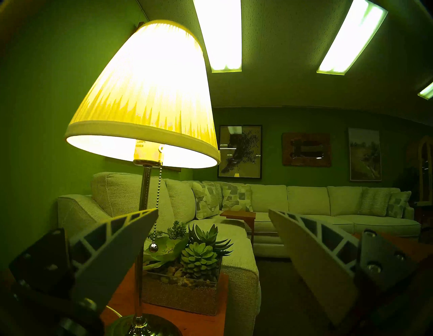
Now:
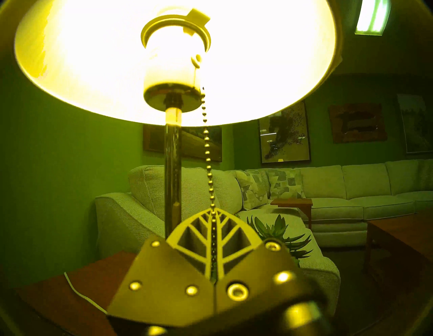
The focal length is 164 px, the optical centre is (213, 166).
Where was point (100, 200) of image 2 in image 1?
[62, 200]
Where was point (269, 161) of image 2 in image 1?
[224, 175]
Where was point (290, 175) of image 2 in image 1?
[241, 190]
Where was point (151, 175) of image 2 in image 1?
[113, 182]
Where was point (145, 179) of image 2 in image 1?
[106, 185]
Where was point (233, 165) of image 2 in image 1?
[191, 176]
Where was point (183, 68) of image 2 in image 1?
[154, 155]
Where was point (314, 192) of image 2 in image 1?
[260, 207]
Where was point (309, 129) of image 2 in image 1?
[262, 150]
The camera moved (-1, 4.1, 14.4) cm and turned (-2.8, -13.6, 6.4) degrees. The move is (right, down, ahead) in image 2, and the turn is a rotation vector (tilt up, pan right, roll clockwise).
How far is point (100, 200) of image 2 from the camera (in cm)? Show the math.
Same point in image 1: (62, 200)
Lens distortion: too large to triangulate
Estimated depth ≈ 69.6 cm
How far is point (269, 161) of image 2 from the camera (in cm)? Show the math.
Same point in image 1: (224, 175)
Lens distortion: small
Without the rotation = (224, 175) rotated by (2.8, 13.6, -6.4) degrees = (265, 164)
Parallax in x = 265 - 269 = -4 px, too small to triangulate
Estimated depth ≈ 275.2 cm
